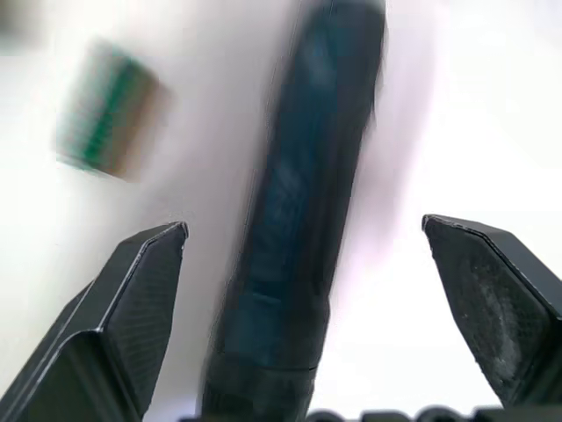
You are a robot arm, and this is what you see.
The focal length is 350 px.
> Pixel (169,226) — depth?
About 97 mm
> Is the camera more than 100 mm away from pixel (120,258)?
Nope
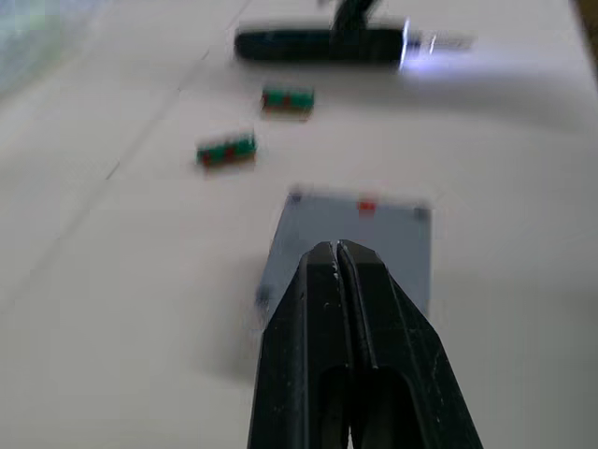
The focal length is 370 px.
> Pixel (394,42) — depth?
About 337 mm
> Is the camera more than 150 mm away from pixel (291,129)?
Yep
